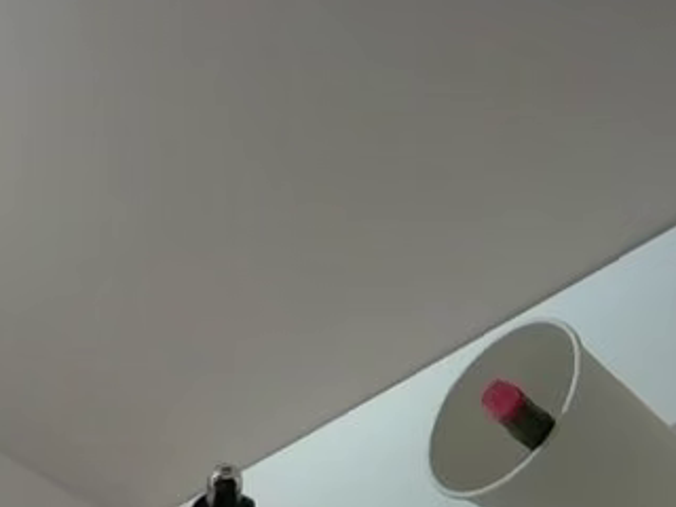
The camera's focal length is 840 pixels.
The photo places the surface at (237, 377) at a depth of 75.7 cm.
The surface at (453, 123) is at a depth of 52.5 cm.
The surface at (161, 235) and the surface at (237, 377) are 17.7 cm apart.
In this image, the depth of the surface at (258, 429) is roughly 81.0 cm.
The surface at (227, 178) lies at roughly 59.1 cm from the camera.
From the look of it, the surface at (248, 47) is 51.0 cm from the camera.
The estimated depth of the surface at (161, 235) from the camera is 64.5 cm.
